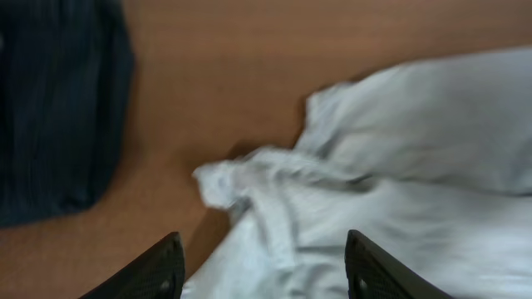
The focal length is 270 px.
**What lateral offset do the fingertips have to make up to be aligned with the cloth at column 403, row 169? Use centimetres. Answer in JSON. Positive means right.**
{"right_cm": 14.4}

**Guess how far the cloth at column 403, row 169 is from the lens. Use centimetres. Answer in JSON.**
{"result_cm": 28.3}

